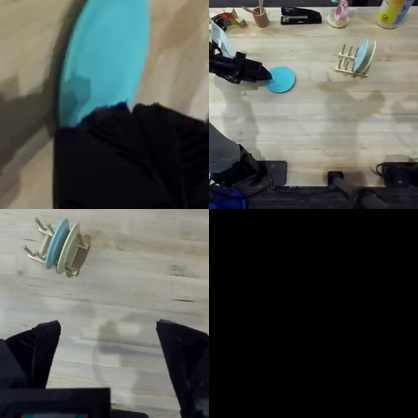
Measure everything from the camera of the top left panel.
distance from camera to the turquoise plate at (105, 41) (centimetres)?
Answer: About 23 centimetres.
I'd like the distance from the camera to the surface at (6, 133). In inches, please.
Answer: It's 7 inches away.
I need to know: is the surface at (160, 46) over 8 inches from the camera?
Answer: yes
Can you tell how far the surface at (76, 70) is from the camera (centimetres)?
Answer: I'd say 20 centimetres.
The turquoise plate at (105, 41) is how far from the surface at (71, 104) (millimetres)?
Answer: Close to 48 millimetres.
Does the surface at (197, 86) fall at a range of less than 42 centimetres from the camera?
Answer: no
